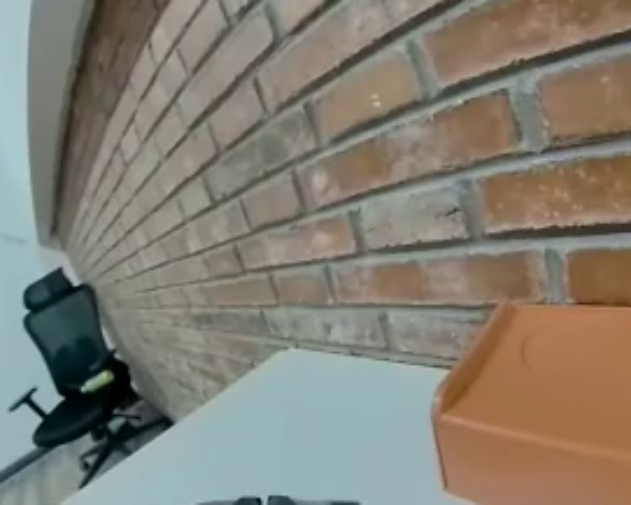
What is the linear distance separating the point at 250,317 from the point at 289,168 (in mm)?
293

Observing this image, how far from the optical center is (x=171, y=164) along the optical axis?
0.582 meters

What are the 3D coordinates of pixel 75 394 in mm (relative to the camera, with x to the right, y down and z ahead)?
(-1329, 752, 1559)

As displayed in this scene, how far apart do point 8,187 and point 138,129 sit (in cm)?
233.6

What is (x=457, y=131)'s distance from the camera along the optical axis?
0.266 m

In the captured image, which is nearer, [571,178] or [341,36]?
[571,178]

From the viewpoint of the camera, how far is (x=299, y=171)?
39.3cm

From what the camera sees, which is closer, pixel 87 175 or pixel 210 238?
pixel 210 238

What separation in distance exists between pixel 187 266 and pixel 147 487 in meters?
0.473

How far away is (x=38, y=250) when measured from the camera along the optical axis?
208.5 cm

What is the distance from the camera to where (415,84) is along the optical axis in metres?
0.275

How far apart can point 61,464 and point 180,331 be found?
1909 mm

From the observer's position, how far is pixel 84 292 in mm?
1682

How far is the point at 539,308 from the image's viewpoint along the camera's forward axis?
257mm

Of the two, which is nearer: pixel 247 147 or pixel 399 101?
pixel 399 101

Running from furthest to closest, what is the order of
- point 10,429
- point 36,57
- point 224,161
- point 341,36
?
1. point 10,429
2. point 36,57
3. point 224,161
4. point 341,36

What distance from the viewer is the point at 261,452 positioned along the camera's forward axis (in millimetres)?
304

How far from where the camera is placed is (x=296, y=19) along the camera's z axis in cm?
32.0

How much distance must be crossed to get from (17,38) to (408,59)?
73.9cm

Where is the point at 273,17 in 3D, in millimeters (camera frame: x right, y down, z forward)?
(-35, -239, 335)

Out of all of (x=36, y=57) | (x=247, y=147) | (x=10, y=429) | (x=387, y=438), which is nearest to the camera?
(x=387, y=438)

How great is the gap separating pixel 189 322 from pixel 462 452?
75.5cm

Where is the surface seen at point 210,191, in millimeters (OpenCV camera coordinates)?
(-158, -97, 532)
